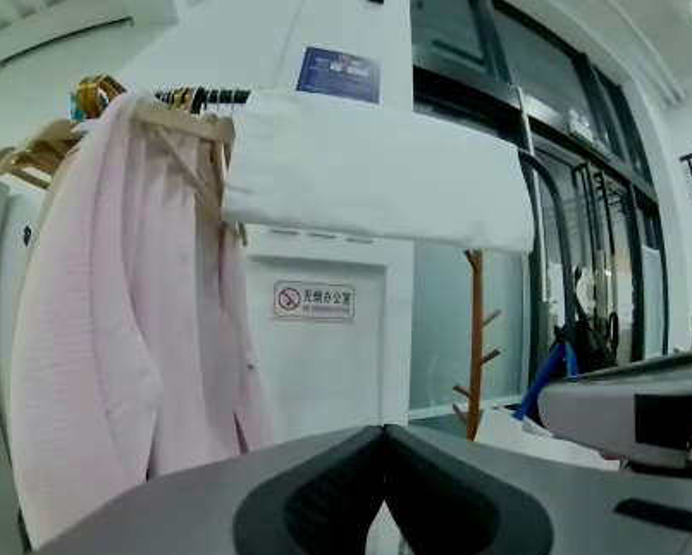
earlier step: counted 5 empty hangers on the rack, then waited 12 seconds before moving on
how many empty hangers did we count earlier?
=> 5 hangers
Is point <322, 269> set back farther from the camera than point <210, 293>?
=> yes
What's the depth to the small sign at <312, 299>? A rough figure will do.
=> 32 inches
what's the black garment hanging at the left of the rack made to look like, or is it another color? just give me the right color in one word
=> pink
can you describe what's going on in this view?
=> a clothing rack stands in front of a white wall, with a pale pink garment on a hanger and a white cloth draped over the bar. behind it are a no smoking sign, a wooden coat stand and tall dark-framed glass doors. the dark gripper pokes in at the bottom.
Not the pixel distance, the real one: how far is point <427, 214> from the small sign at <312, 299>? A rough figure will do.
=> 20 inches
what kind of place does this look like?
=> an indoor office area
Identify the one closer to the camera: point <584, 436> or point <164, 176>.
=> point <584, 436>
